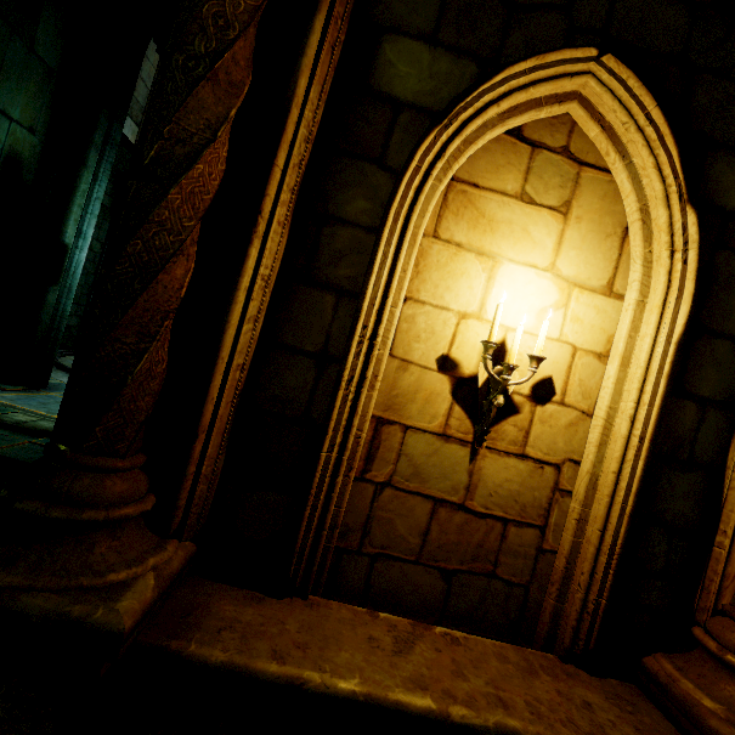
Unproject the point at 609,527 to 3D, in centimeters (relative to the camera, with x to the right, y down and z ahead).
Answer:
(164, 109, 262)

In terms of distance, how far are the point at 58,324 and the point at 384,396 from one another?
6.64 metres

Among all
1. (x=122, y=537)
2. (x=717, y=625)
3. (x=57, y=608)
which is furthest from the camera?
(x=717, y=625)

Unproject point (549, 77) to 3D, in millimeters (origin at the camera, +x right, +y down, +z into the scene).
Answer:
(1226, -1950, 2627)

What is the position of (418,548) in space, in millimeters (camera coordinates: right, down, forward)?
(364, 1289, 2754)

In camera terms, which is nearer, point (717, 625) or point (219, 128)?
point (219, 128)

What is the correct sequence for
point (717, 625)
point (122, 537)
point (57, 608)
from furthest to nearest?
point (717, 625), point (122, 537), point (57, 608)

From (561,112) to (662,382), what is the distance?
203 centimetres

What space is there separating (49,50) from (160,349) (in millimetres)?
6794

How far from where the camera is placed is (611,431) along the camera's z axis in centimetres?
274

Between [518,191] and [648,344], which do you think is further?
[518,191]

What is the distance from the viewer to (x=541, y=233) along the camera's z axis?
9.22ft

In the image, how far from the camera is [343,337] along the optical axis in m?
2.52

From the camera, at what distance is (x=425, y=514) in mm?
2752

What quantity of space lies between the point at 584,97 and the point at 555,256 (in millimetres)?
1115

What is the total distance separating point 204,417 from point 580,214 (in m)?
2.93

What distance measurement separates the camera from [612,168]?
111 inches

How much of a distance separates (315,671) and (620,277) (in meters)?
3.17

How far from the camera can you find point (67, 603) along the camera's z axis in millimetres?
1660

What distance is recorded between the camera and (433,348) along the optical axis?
2.76 m

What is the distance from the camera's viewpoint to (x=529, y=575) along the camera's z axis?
9.17 feet

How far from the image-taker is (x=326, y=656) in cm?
205

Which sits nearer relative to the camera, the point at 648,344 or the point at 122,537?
the point at 122,537
